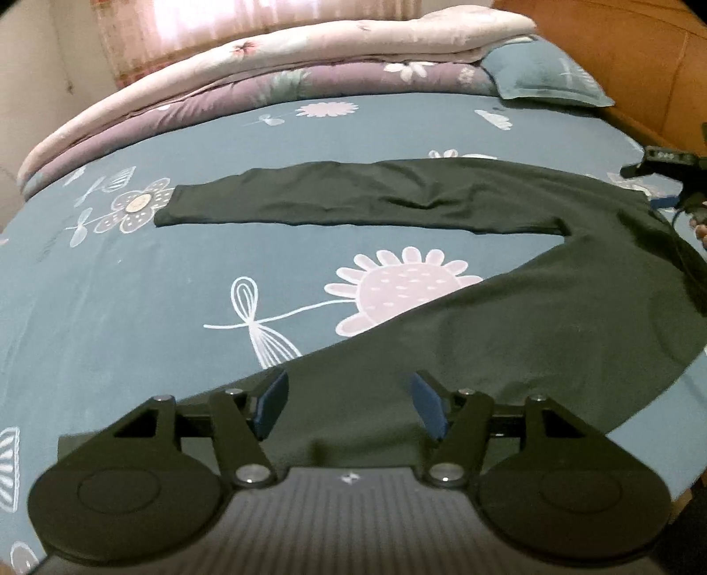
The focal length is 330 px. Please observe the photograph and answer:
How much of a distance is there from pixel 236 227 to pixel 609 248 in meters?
0.469

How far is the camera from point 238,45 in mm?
667

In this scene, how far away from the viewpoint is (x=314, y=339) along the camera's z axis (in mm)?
267

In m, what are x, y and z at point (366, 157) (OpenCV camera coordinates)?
(0.022, -0.225, 0.492)

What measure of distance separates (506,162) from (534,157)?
11.1 cm

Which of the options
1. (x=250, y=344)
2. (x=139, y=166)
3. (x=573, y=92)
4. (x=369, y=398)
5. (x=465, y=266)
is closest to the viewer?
(x=369, y=398)

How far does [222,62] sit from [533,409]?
988mm

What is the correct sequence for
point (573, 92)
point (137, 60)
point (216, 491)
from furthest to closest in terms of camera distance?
1. point (137, 60)
2. point (573, 92)
3. point (216, 491)

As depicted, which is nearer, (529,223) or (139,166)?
(529,223)

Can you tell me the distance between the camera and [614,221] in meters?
0.350

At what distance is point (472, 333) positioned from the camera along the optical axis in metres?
0.256

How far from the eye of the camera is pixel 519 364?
231 millimetres

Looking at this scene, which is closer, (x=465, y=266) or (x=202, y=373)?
(x=202, y=373)

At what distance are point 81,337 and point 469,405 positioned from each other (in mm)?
389

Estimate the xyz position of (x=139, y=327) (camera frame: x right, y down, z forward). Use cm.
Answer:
(-21.6, 3.1, 28.2)

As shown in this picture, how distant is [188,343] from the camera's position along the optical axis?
26.8 cm

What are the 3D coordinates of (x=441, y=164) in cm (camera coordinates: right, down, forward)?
(13.5, -20.1, 45.4)

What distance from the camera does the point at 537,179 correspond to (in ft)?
1.390

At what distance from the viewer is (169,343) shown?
268 mm

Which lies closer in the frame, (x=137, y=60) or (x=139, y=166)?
(x=139, y=166)

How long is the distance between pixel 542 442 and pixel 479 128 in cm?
68.2

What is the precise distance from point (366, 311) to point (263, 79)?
801 millimetres

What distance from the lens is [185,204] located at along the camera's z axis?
426 mm
